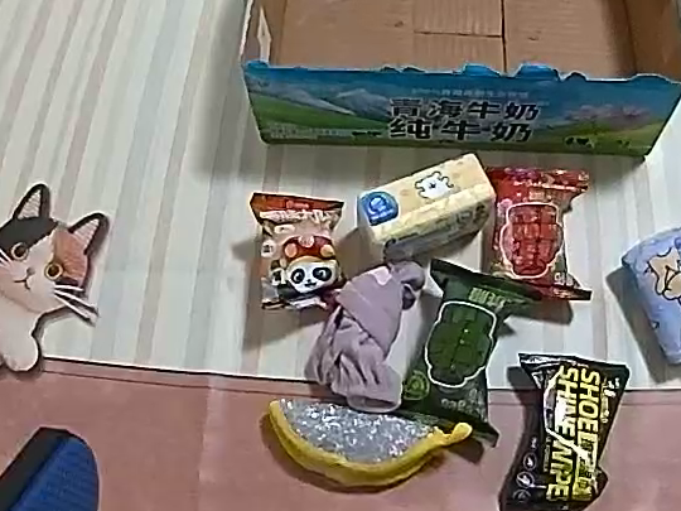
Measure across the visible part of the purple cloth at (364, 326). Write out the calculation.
Actual span ≈ 9.8 cm
Opposite edges: (348, 405), (376, 268)
Apparent span = √((376 − 348)² + (405 − 268)²) = 140 px
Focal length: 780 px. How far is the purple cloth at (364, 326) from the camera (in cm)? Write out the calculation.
Depth = focal length × actual span ÷ apparent span = 780 × 9.8 ÷ 140 = 54.6 cm
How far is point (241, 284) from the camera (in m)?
0.577
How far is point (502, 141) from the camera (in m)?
0.619
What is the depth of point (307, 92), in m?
0.563
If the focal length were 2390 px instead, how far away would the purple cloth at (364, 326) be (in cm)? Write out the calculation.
Depth = focal length × actual span ÷ apparent span = 2390 × 9.8 ÷ 140 = 167.3 cm
